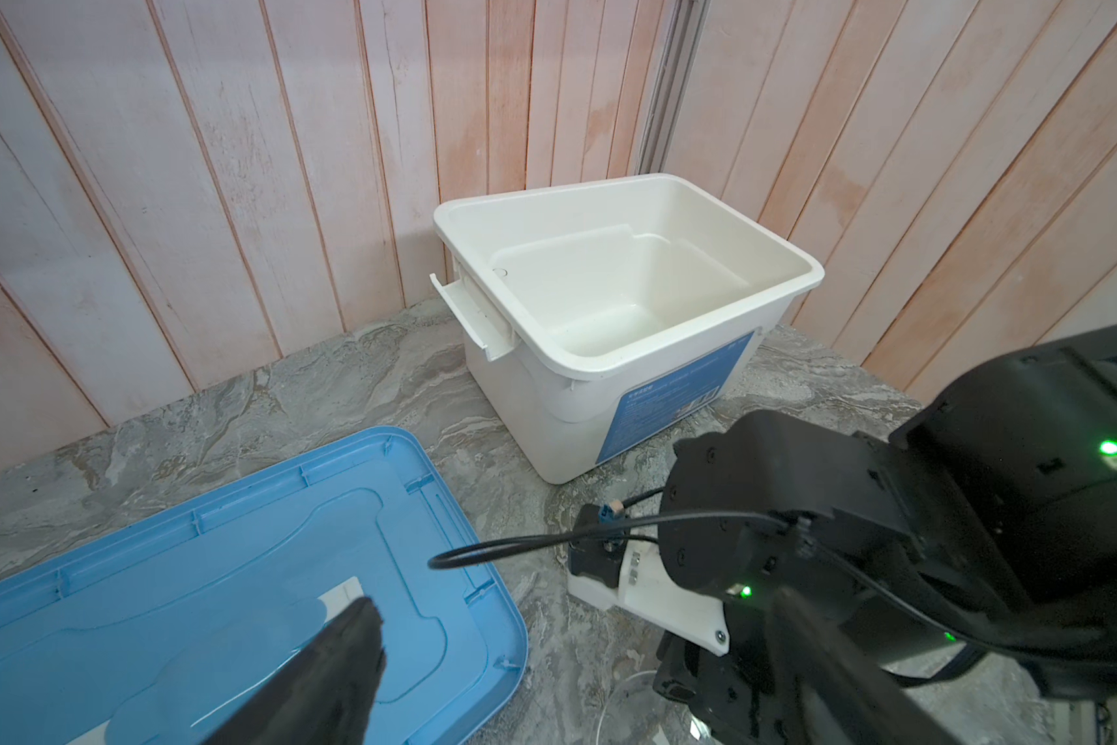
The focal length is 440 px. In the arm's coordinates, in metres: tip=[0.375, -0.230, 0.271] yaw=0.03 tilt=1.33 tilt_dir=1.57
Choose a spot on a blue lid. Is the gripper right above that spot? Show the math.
Blue lid: pixel (123, 645)
Going straight down, the gripper lands: below the image
Error right in the image ≈ -0.259 m
Error up in the image ≈ 0.068 m
Image right, in the arm's axes = (cos(yaw), sin(yaw)) = (cos(0.03), sin(0.03)) = (1.000, 0.030)
Image up, in the arm's axes = (-sin(yaw), cos(yaw)) = (-0.030, 1.000)
Move = error right * image right + error up * image up = -0.259 * (1.000, 0.030) + 0.068 * (-0.030, 1.000) = (-0.261, 0.060) m
New position = tip + move = (0.375, -0.230) + (-0.261, 0.060) = (0.114, -0.170) m
Distance to move = sqrt((-0.261)^2 + 0.060^2) = 0.268 m
Lined up (within 0.02 m)? 0.268 >= 0.02, so no
